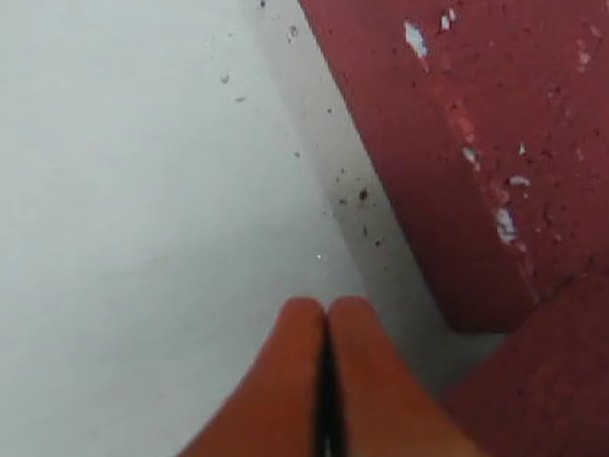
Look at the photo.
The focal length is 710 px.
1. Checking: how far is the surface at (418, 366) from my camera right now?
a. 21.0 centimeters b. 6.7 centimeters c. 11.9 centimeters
a
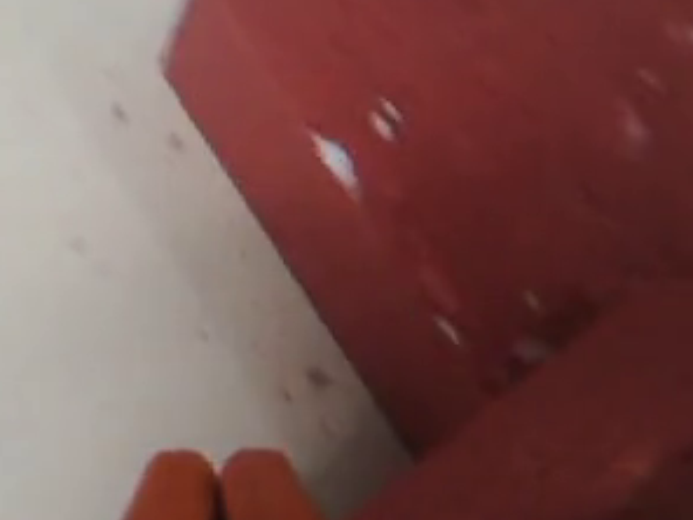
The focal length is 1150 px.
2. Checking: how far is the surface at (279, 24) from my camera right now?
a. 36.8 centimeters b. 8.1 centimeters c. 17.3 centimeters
c
